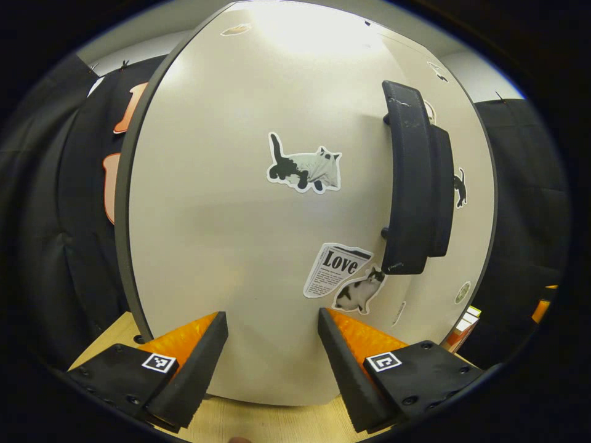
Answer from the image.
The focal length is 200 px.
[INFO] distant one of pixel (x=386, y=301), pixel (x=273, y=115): Pixel (x=386, y=301)
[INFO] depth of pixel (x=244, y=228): 143 mm
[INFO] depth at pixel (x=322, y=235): 150 mm
